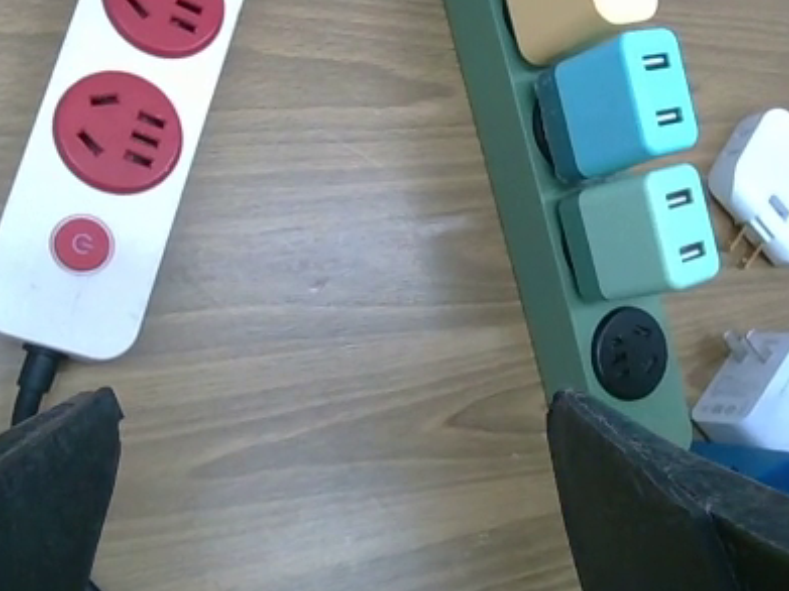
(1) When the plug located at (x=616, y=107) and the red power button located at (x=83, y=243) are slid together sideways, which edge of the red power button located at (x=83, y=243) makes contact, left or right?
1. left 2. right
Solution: 2
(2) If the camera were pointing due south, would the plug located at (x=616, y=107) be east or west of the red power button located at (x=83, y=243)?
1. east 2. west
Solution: 2
